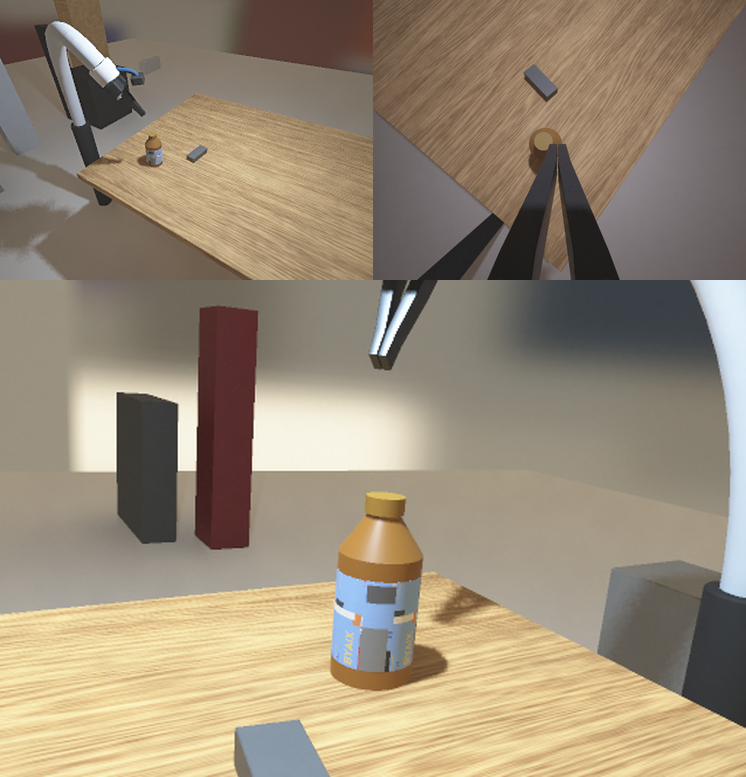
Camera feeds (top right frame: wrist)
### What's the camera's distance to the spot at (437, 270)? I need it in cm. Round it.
36

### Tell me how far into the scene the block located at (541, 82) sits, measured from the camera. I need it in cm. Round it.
35

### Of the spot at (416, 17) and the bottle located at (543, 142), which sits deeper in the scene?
spot at (416, 17)

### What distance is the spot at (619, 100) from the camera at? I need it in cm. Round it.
37

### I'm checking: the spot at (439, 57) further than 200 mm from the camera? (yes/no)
Yes.

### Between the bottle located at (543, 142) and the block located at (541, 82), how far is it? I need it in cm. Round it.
21

